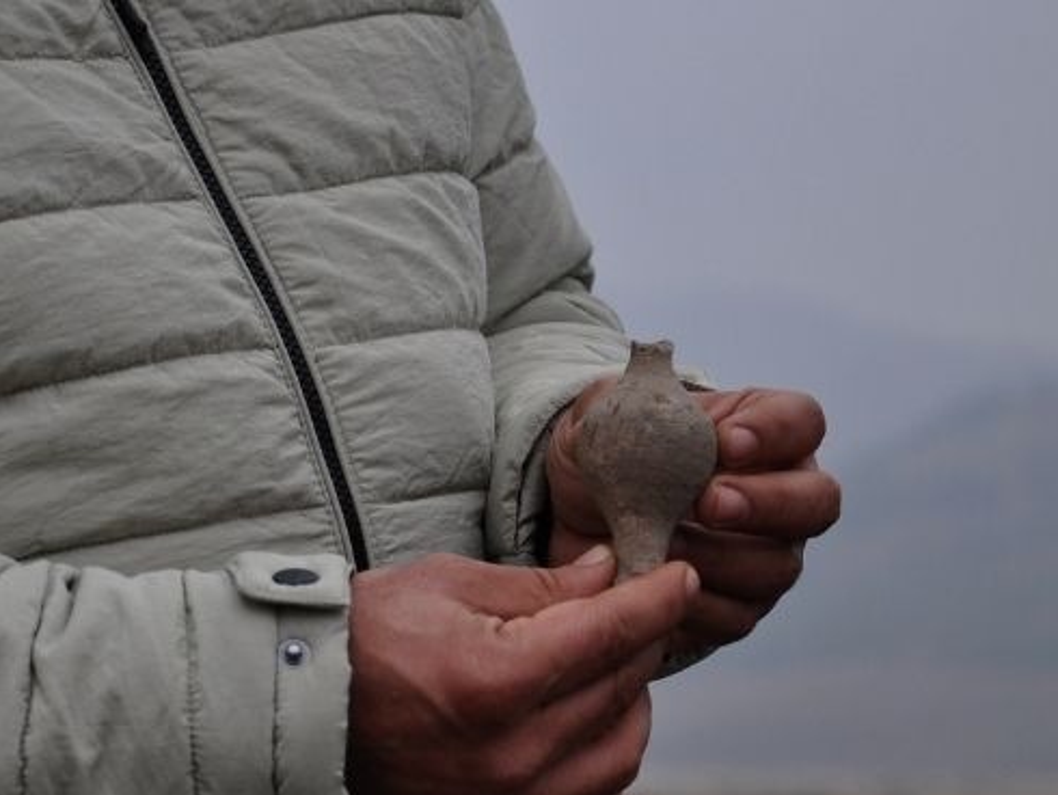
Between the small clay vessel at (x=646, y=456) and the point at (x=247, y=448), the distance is 15 cm.
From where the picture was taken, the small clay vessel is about 114 cm away.
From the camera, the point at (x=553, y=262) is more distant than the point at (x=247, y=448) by 27 cm.
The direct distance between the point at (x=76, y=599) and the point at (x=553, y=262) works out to 42 cm.
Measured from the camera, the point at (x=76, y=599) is 106 cm away.
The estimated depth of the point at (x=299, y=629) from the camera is 105 cm.
